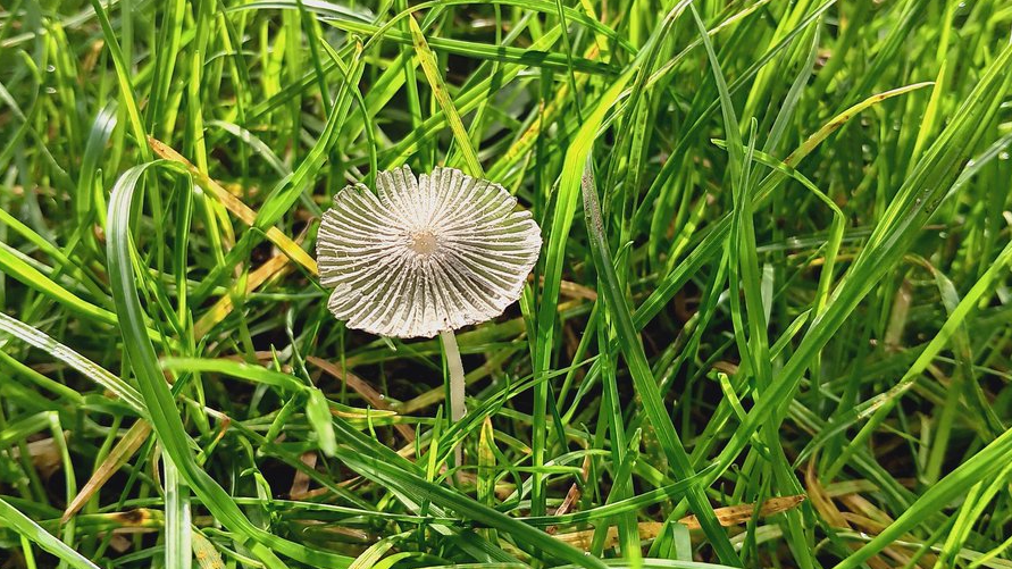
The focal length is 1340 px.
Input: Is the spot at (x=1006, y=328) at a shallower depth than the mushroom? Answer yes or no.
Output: no
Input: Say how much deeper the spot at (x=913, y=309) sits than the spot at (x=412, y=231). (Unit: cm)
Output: 2.7 cm
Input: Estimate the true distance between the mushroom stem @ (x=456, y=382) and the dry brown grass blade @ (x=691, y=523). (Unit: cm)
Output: 3.0 cm
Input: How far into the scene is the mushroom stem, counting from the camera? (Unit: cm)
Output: 13.8 cm
